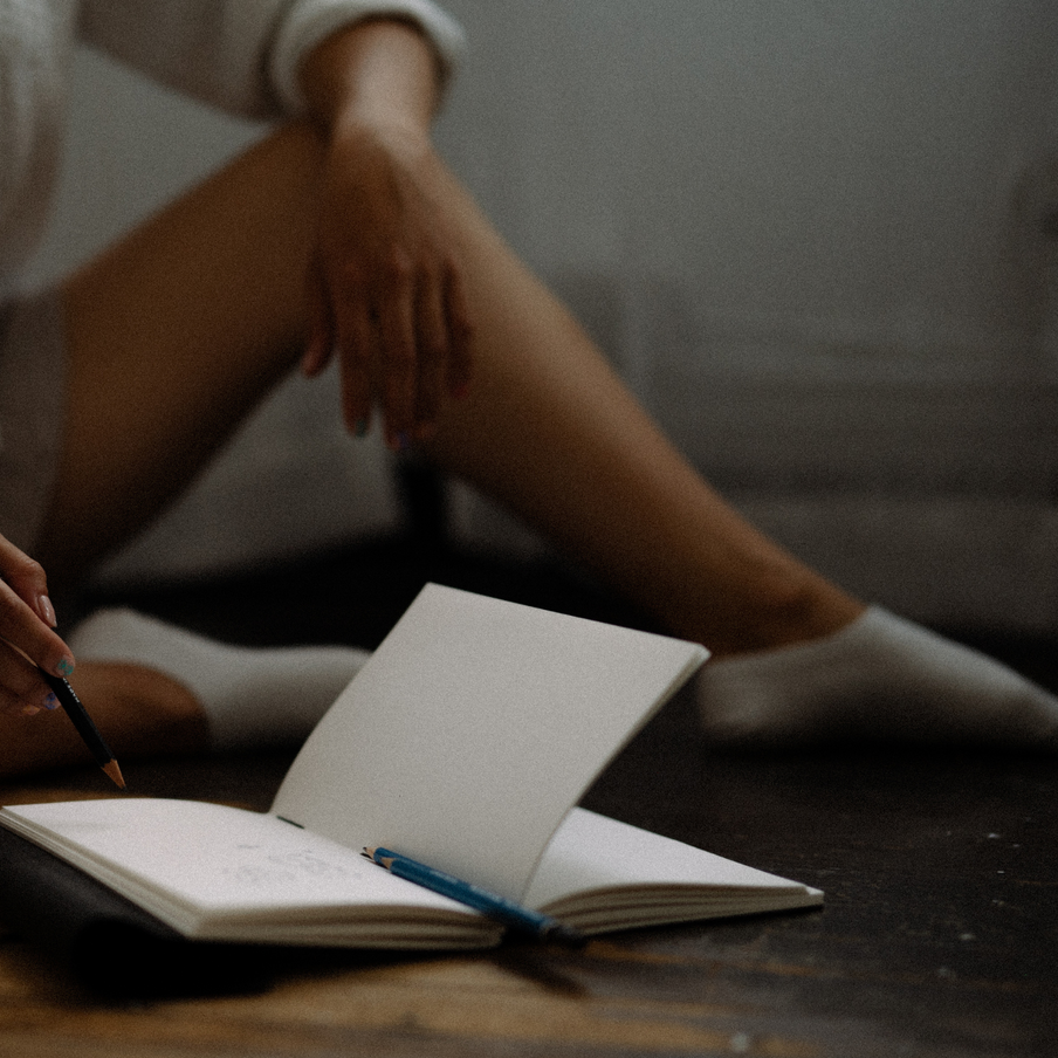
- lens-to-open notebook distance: 77 centimetres
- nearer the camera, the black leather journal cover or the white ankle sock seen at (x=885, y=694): the black leather journal cover
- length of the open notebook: 27 centimetres
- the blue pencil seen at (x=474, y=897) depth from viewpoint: 73 centimetres
